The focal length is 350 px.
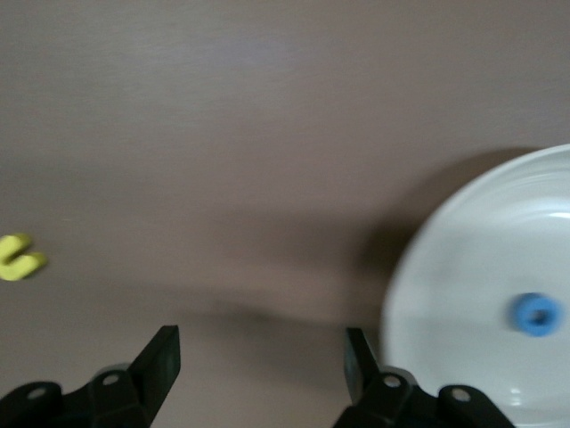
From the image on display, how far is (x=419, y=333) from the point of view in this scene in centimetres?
20.5

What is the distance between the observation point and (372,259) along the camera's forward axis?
0.20 m

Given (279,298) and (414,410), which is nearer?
(414,410)

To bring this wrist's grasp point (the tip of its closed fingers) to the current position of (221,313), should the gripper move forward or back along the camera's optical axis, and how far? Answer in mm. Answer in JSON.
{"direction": "forward", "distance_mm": 49}

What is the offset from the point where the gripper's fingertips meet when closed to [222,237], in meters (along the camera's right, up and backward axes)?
(-0.028, 0.047, -0.041)

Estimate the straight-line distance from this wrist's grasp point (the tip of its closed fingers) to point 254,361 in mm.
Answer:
65

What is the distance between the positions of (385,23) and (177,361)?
19.7 cm

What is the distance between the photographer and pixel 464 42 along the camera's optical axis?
18.3 cm

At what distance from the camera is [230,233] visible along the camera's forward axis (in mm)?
204

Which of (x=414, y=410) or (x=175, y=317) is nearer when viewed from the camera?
(x=414, y=410)

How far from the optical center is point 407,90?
7.40 inches

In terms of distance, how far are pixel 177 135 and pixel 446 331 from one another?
0.643 feet

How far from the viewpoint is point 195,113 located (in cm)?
19.2

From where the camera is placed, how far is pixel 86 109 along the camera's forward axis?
0.19m

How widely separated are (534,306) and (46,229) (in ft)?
0.96

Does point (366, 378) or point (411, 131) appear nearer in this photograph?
point (366, 378)

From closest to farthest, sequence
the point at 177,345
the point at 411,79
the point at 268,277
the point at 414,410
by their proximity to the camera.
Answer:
the point at 414,410, the point at 177,345, the point at 411,79, the point at 268,277

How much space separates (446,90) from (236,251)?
0.15 metres

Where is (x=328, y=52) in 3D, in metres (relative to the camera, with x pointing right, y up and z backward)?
(0.022, 0.088, -0.185)

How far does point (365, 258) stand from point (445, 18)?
0.14 metres

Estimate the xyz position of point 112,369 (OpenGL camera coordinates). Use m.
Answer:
(-0.059, -0.052, -0.116)

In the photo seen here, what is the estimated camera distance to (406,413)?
9.9cm

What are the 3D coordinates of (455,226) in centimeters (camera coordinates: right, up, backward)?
(9.4, -0.6, -19.1)

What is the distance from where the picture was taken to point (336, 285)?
8.20 inches

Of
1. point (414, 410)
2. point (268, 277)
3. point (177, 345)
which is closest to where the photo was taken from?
point (414, 410)

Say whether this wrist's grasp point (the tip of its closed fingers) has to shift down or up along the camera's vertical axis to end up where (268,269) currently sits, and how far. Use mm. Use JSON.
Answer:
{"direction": "up", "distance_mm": 27}

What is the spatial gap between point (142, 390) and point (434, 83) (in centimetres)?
19.8
